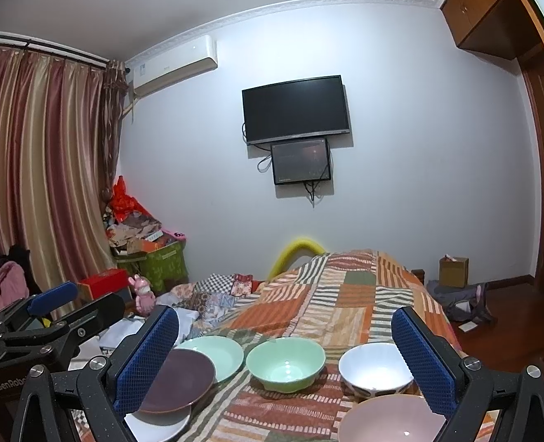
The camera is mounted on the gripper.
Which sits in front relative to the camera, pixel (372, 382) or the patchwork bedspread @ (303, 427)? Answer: patchwork bedspread @ (303, 427)
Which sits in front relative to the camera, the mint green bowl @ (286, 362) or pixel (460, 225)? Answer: mint green bowl @ (286, 362)
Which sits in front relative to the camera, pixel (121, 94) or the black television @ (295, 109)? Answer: black television @ (295, 109)
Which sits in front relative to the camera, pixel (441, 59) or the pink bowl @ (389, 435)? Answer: pink bowl @ (389, 435)
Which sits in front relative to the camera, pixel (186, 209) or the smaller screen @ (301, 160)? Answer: smaller screen @ (301, 160)
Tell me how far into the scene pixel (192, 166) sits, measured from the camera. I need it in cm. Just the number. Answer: 198.6
